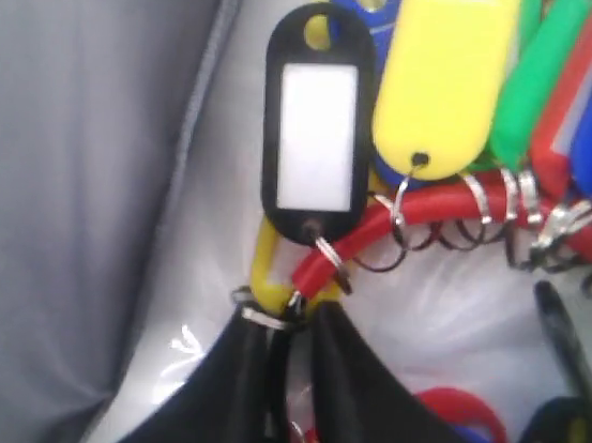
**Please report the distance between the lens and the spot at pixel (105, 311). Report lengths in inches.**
About 3.9 in.

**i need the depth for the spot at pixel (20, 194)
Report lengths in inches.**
About 4.0 in.

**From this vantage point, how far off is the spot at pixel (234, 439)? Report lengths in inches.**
About 2.7 in.

